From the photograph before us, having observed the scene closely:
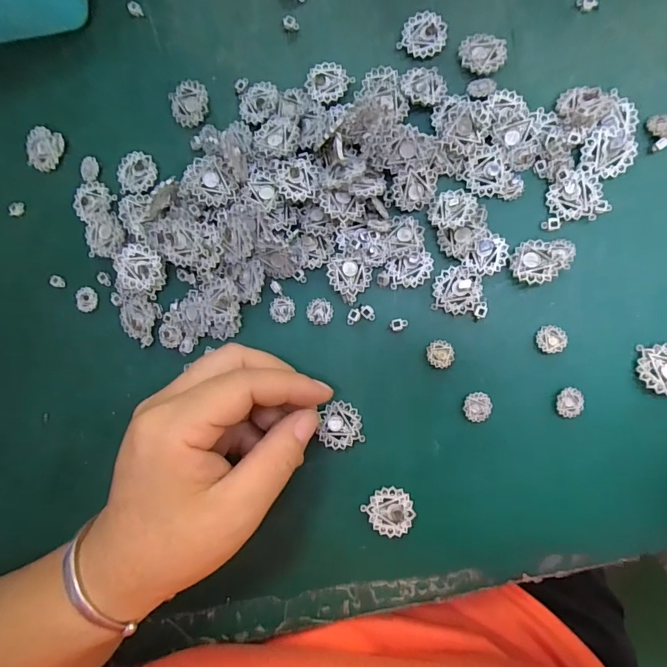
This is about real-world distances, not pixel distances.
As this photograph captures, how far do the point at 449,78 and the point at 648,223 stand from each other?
121 mm

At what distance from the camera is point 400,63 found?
0.221 meters

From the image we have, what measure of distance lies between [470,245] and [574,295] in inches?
2.23

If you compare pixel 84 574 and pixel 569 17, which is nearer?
pixel 84 574

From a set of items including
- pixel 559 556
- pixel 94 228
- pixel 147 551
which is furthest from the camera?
pixel 94 228

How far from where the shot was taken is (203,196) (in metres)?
0.210

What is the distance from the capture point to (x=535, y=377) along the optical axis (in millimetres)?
207

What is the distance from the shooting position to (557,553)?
0.203m

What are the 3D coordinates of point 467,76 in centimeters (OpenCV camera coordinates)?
(6.8, -13.1, 21.6)

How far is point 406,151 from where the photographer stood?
0.673 ft

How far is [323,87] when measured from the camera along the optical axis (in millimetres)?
223

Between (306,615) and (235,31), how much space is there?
0.319m

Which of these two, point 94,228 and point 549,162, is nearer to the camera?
point 549,162

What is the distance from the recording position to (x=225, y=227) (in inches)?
8.46

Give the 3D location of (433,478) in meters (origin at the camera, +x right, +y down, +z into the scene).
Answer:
(0.050, 0.073, 0.211)

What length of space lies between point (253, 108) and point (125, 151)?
3.11 inches

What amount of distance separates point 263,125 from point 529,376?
7.36 inches

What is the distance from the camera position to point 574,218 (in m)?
0.205

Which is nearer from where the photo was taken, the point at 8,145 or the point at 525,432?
the point at 525,432

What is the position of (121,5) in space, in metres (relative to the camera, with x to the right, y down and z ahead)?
(-0.122, -0.189, 0.243)

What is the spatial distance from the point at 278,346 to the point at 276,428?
2.00 inches

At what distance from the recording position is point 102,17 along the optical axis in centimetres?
24.4

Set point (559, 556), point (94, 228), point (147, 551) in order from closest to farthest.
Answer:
point (147, 551) < point (559, 556) < point (94, 228)
